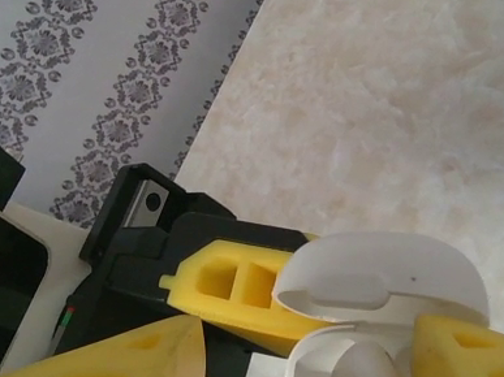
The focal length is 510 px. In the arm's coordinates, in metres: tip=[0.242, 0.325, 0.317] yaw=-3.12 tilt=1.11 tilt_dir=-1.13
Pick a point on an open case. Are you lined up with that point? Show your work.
Open case: at (383, 278)
Going straight down, the gripper lands at: (331, 344)
Error right in the picture: about 0.015 m
Error up in the picture: about 0.010 m
Picture right, in the arm's axes = (cos(yaw), sin(yaw)) = (cos(-3.12), sin(-3.12)) = (-1.000, -0.022)
Picture up, in the arm's axes = (-sin(yaw), cos(yaw)) = (0.022, -1.000)
Move = error right * picture right + error up * picture up = 0.015 * (-1.000, -0.022) + 0.010 * (0.022, -1.000) = (-0.015, -0.010) m
Goal = tip + move = (0.242, 0.325) + (-0.015, -0.010) = (0.227, 0.315) m
Distance to move = sqrt((-0.015)^2 + (-0.010)^2) = 0.018 m
Lined up (within 0.02 m)? 0.018 < 0.02, so yes
